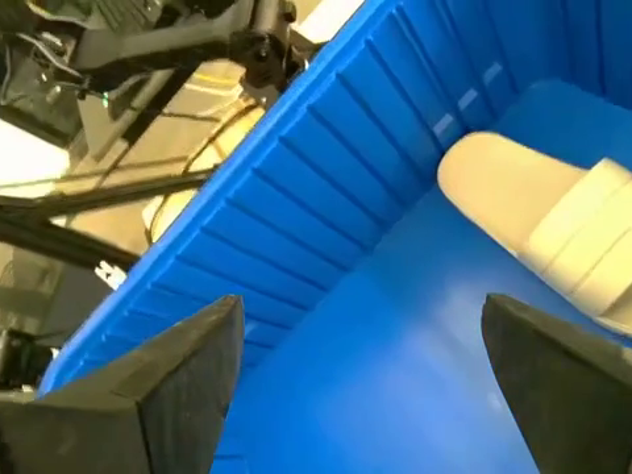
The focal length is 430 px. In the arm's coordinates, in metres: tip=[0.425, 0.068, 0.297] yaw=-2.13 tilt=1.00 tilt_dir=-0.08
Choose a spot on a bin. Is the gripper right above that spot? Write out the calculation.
Bin: pixel (320, 231)
Where the gripper would land: (565, 408)
Error right in the picture ≈ -0.162 m
Error up in the picture ≈ 0.161 m
Picture right, in the arm's axes = (cos(yaw), sin(yaw)) = (cos(-2.13), sin(-2.13)) = (-0.531, -0.848)
Picture up, in the arm's axes = (-sin(yaw), cos(yaw)) = (0.848, -0.531)
Move = error right · picture right + error up · picture up = -0.162 · (-0.531, -0.848) + 0.161 · (0.848, -0.531) = (0.223, 0.052) m
Goal = tip + move = (0.425, 0.068) + (0.223, 0.052) = (0.648, 0.120) m
Length of the move = √(0.223² + 0.052²) = 0.229 m
Lined up (within 0.02 m)? 0.229 ≥ 0.02, so no
